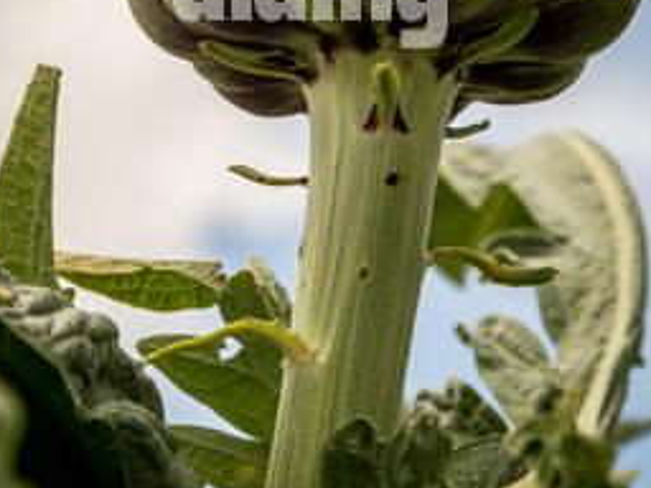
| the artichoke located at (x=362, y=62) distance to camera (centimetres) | 43 |
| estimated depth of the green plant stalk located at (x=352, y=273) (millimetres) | 415 |
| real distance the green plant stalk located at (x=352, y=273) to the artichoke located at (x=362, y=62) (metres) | 0.04 |
